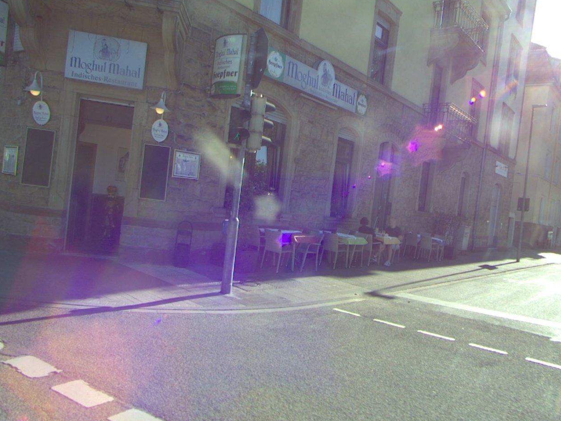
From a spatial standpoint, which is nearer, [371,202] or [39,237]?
[39,237]

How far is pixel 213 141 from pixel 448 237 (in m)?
11.3

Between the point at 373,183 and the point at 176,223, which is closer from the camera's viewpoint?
the point at 176,223

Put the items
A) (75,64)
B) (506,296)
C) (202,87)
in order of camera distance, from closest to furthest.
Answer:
(75,64)
(202,87)
(506,296)

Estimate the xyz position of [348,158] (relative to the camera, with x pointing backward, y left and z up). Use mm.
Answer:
(-13275, -2079, 1504)

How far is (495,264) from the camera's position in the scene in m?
17.3

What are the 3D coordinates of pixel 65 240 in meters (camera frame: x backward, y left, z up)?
(-8.58, 3.90, -0.52)

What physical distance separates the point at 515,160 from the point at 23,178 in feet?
80.8

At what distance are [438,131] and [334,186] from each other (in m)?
5.50

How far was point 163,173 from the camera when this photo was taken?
840 centimetres

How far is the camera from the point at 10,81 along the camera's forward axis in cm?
872

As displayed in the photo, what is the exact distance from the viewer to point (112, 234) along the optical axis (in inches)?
402

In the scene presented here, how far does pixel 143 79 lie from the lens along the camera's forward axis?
8199mm

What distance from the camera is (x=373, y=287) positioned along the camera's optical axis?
928 cm

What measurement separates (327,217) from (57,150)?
6550mm

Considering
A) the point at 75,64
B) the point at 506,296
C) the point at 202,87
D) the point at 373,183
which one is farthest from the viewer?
the point at 373,183

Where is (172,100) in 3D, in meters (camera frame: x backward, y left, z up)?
(-8.37, 1.93, 1.94)

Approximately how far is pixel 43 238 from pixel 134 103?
2802 millimetres

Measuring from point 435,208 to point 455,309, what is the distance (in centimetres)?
1017

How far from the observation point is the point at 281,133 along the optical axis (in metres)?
10.9

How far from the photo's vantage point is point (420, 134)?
1565 centimetres

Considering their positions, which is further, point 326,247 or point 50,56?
point 326,247

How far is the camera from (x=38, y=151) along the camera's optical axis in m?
8.26
